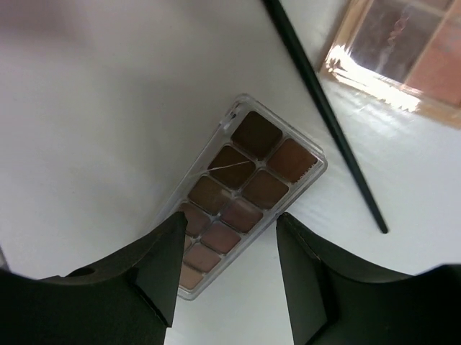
Gripper pointing at the palette @ (256, 163) with under 0.5 in of offset from its axis?
Answer:
no
how far forward must the claw go to be level with the palette @ (256, 163)
Answer in inches. Tell me briefly.
Answer:
Roughly 0.6 in ahead of the tips.
Looking down the gripper's axis, how far ahead of the tips is the thin black pencil-like stick? Answer in inches. Tell me briefly.
Answer:
Approximately 1.2 in.
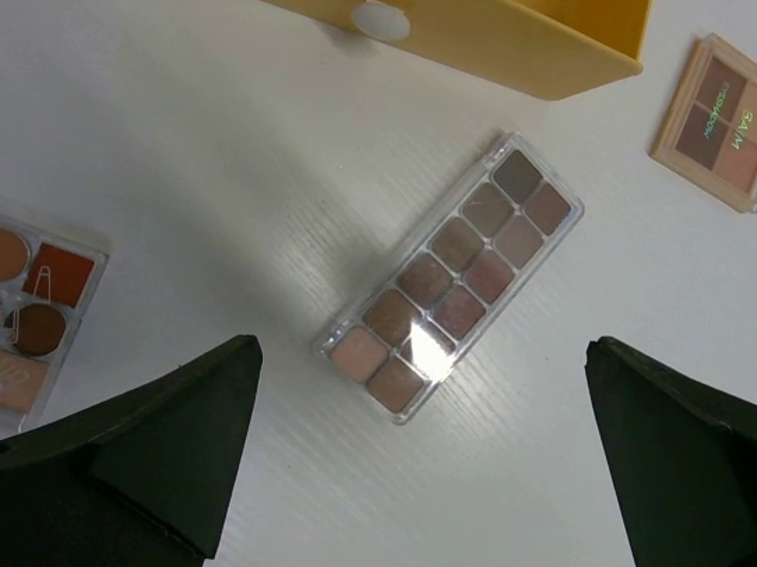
Gripper pointing at the yellow drawer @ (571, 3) with under 1 in of offset from its axis?
Answer:
no
how far forward must the claw go to be level with the multicoloured eyeshadow palette @ (38, 275)
Answer in inches. Tell me briefly.
Answer:
Roughly 1.8 in ahead of the tips.
Looking down the gripper's axis, how far ahead of the tips is the yellow drawer? Answer in inches. Tell me briefly.
Answer:
Approximately 7.0 in.
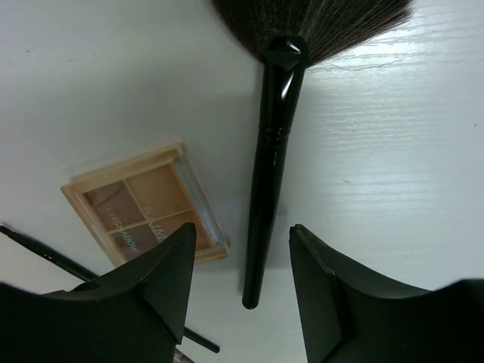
how far forward must the claw go to be level with the thin dark stick @ (31, 243)
Answer in inches. Tell me briefly.
Answer:
Roughly 0.4 in ahead of the tips.
Looking down the gripper's axis, how far ahead of the tips is the long brown palette? Answer in inches. Tell me briefly.
Answer:
Approximately 0.6 in.
